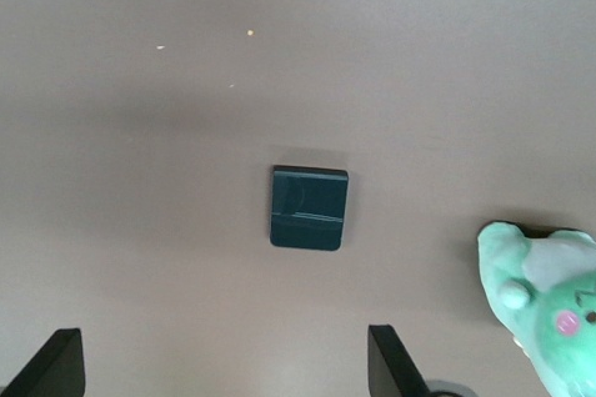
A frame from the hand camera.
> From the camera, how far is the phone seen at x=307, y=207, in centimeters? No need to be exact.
It's roughly 47 cm from the lens.
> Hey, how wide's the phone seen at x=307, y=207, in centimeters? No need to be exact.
Roughly 7 cm.
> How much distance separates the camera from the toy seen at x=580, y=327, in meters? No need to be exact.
0.32 m, roughly.
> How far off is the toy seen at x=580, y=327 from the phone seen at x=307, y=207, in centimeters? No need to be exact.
Roughly 23 cm in a straight line.
